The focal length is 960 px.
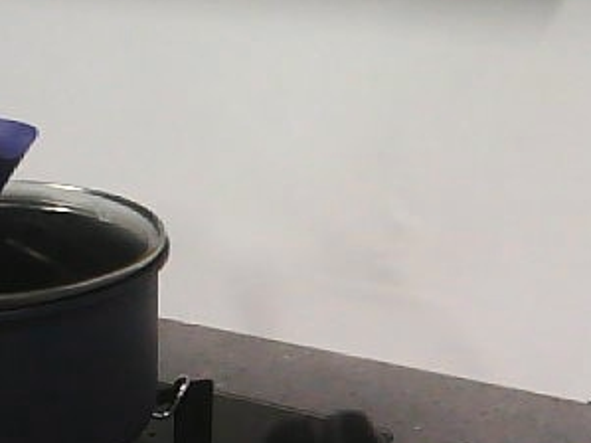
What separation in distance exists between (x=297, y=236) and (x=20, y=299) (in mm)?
331

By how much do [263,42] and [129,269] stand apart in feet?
0.950

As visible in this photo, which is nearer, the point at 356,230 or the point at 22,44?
the point at 356,230

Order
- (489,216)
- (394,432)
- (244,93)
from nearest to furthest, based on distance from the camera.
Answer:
(394,432) → (489,216) → (244,93)

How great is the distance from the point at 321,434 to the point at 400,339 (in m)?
0.563

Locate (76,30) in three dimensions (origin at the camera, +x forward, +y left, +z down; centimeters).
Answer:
(70.0, 15.7, -13.7)

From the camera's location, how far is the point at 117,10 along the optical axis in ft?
2.241

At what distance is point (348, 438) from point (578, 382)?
21.71 inches

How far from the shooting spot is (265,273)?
69.1 centimetres

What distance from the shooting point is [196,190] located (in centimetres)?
69.5

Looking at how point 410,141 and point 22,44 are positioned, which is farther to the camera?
point 22,44

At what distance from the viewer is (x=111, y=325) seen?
391 mm

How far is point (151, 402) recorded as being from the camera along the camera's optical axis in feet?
1.444

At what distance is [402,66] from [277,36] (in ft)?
0.287

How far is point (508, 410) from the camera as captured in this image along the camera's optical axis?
0.598 m

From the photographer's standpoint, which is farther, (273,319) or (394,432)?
(273,319)

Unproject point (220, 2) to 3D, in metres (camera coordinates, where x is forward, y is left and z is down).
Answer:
(0.651, 0.050, -0.146)

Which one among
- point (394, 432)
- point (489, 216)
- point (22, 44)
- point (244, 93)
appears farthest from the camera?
point (22, 44)

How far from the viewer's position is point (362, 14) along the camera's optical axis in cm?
61.5

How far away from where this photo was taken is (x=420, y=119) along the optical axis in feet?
2.023

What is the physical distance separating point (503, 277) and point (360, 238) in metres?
0.099

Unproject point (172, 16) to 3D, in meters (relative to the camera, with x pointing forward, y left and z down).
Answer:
(0.667, 0.084, -0.140)

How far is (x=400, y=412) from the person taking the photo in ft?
1.946
